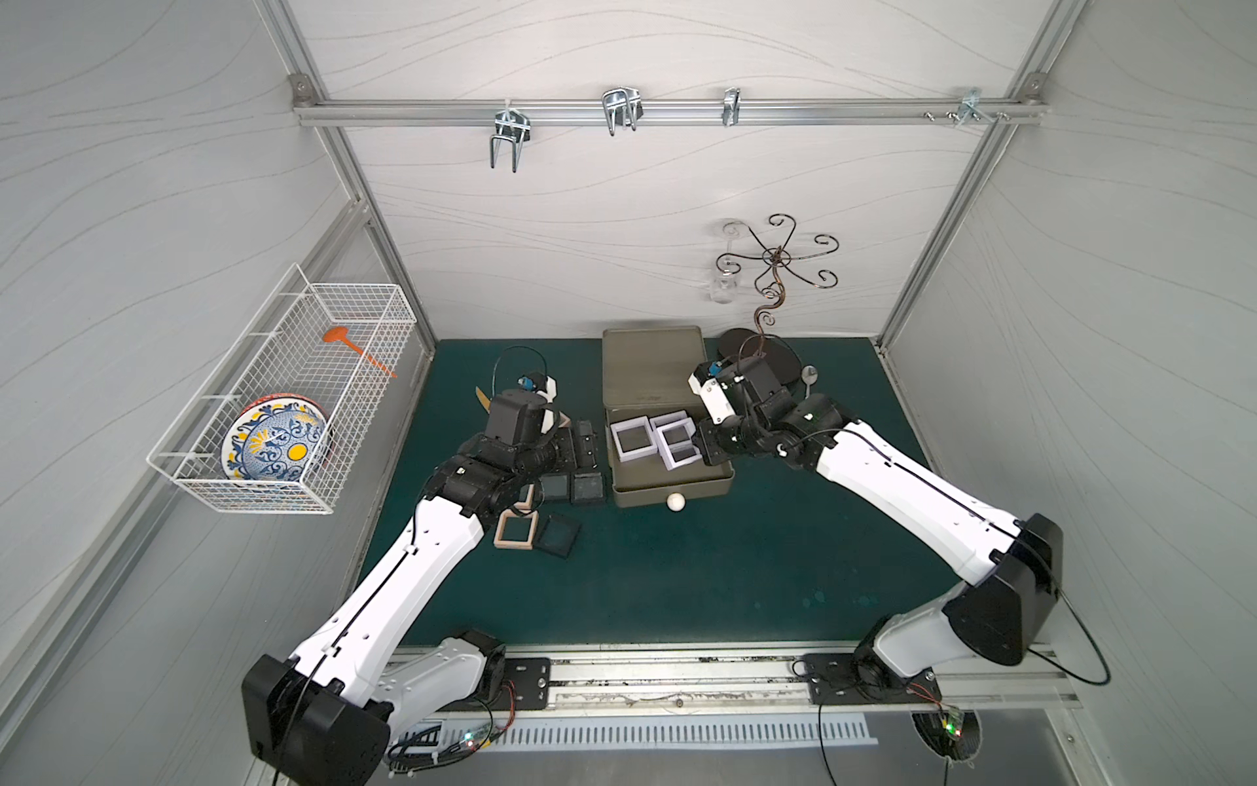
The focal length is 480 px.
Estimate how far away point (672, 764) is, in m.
0.694
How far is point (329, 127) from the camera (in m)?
0.837
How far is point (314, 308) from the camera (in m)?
0.781
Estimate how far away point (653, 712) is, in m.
0.731
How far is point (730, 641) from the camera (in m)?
0.811
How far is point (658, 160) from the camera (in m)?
0.918
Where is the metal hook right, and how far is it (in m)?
(970, 102), 0.780 m
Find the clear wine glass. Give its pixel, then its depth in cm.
(729, 231), 97.4 cm
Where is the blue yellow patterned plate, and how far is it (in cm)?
(273, 436), 63.4 cm
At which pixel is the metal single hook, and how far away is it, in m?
(731, 106), 0.803 m
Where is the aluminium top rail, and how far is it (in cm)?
(730, 108), 80.0 cm
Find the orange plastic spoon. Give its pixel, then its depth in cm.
(337, 334), 80.0 cm
